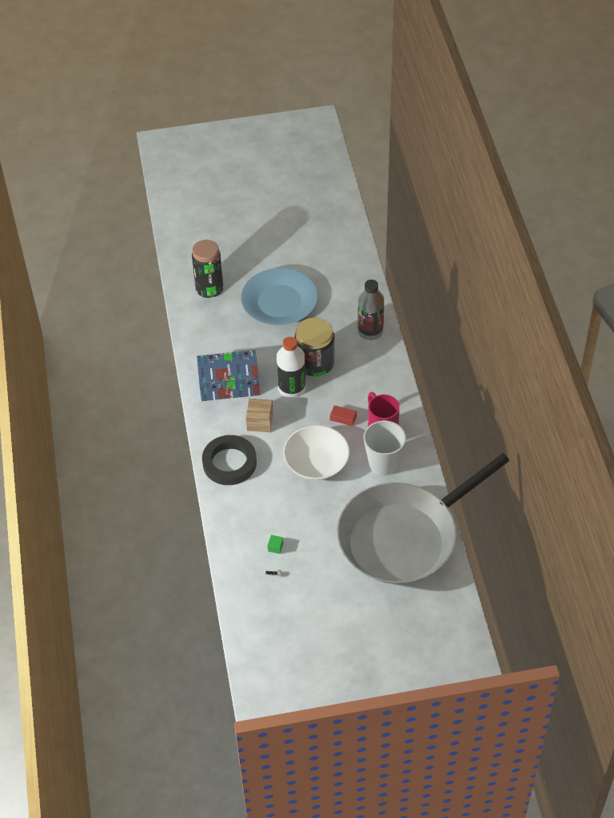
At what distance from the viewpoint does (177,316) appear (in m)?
3.44

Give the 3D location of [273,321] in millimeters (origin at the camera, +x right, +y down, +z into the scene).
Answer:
(-75, -199, 3405)

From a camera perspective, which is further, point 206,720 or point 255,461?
point 206,720

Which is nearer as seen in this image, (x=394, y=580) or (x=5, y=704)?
(x=394, y=580)

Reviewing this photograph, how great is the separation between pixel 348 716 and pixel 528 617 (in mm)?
924

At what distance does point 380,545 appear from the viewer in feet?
9.99

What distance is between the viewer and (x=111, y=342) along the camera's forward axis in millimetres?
4346

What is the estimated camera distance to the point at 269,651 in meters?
2.91

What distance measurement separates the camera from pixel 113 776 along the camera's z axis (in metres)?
3.53

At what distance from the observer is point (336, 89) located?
16.410 ft

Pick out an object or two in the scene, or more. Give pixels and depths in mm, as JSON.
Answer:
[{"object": "plate", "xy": [279, 296], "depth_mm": 3465}]

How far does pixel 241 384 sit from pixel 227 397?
51 mm

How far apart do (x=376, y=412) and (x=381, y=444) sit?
0.249 ft

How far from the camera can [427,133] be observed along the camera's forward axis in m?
3.52

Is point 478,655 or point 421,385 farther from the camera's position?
point 421,385

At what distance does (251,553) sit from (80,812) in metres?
0.71

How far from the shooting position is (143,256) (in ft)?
14.94

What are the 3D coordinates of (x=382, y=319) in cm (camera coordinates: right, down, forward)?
(16.9, -19.9, 335.4)
